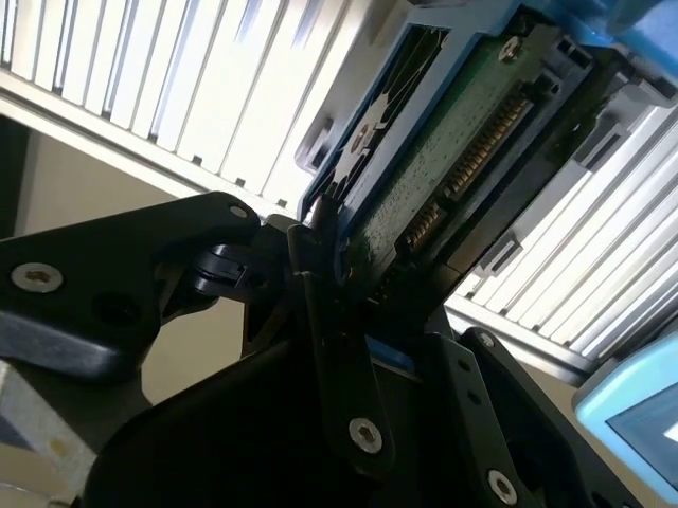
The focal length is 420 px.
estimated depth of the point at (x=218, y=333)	150.9 cm.
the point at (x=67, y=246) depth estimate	7.6 cm.
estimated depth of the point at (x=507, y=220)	9.7 cm.
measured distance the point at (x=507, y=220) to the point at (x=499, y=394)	4.3 cm.
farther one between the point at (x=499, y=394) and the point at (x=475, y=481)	The point at (x=499, y=394).
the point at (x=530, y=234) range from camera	36.6 cm.
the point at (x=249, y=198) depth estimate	37.3 cm.
